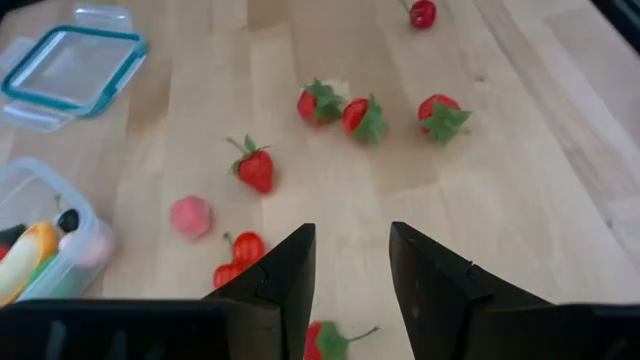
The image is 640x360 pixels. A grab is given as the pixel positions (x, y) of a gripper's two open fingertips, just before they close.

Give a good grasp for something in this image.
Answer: [[331, 132], [398, 123]]

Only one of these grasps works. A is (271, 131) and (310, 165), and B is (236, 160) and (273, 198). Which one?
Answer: B

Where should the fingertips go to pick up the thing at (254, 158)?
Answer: [[234, 192], [284, 156]]

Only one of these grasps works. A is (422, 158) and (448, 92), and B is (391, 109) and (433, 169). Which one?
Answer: A

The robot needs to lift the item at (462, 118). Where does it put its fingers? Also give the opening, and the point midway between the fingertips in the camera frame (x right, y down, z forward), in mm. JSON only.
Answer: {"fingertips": [[408, 115], [470, 138]], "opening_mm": 51, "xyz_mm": [92, -46, 258]}

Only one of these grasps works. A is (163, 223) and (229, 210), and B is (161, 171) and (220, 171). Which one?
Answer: A

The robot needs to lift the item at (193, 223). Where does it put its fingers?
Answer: [[176, 246], [215, 193]]

